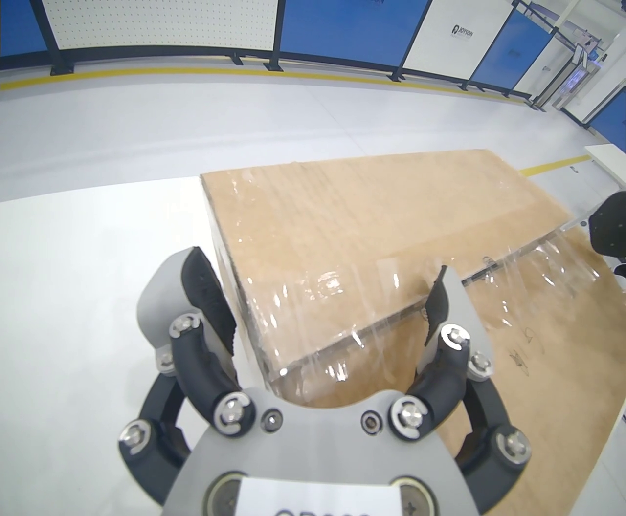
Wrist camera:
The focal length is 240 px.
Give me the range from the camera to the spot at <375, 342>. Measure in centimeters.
Approximately 10.3 centimeters.

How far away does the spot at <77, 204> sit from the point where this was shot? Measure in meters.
Approximately 0.265 meters.

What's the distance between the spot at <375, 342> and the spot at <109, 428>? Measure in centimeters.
Approximately 23.8 centimeters.

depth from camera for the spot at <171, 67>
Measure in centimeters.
Approximately 158.9 centimeters.

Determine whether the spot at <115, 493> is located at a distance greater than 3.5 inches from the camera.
Yes.

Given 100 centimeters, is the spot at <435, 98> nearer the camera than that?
No.

